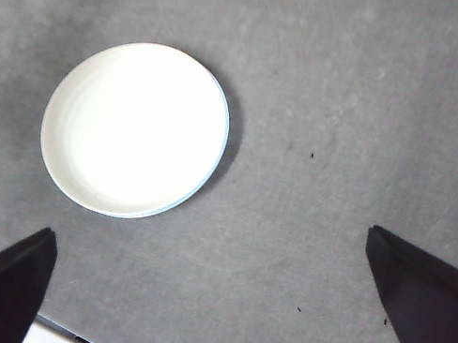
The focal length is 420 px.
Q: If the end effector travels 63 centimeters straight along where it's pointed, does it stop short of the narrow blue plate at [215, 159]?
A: No.
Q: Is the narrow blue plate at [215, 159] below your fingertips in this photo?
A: No.
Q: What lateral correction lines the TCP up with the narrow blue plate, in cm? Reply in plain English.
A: Best guess: 0.4 centimeters right.
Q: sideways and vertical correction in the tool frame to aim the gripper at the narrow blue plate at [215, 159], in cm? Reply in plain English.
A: It's 0.4 centimeters right and 10.8 centimeters down in the gripper's frame.
